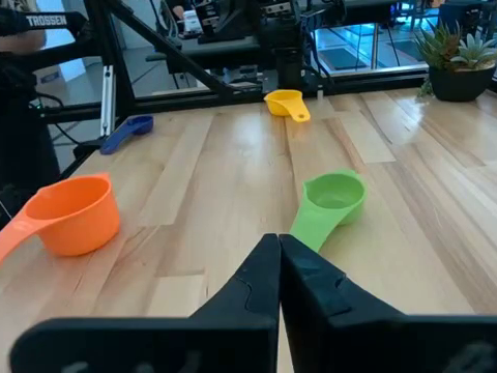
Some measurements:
Question: how much distance between gripper fingers and the green cup at x=332, y=192
In centimeters, please. Use a full sentence.
Answer: Right now, the green cup at x=332, y=192 is 25.1 centimeters from the gripper tips.

Question: how much distance between gripper fingers and the orange measuring cup at x=61, y=206
In centimeters, please. Use a full sentence.
Answer: Right now, the orange measuring cup at x=61, y=206 is 34.1 centimeters from the gripper tips.

Question: how much distance between gripper fingers and the handle at x=22, y=227
In centimeters, please. Use a full sentence.
Answer: Right now, the handle at x=22, y=227 is 29.3 centimeters from the gripper tips.

